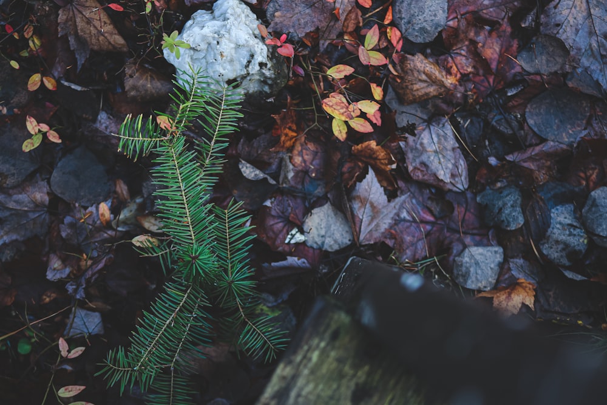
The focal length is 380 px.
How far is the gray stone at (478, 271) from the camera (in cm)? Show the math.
Endpoints: (452, 268), (500, 268)
Physical span ≈ 25.9 cm
Span in pixels = 500 - 452 = 48 px
Depth = focal length × physical span / span in pixels = 380 × 25.9 / 48 = 205.0 cm
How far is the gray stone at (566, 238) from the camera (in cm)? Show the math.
Endpoints: (564, 204), (564, 266)
Physical span ≈ 33.5 cm
Span in pixels = 266 - 204 = 62 px
Depth = focal length × physical span / span in pixels = 380 × 33.5 / 62 = 205.3 cm
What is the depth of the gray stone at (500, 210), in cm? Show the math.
Endpoints: (476, 200), (522, 200)
Physical span ≈ 25.1 cm
Span in pixels = 522 - 476 = 46 px
Depth = focal length × physical span / span in pixels = 380 × 25.1 / 46 = 207.3 cm
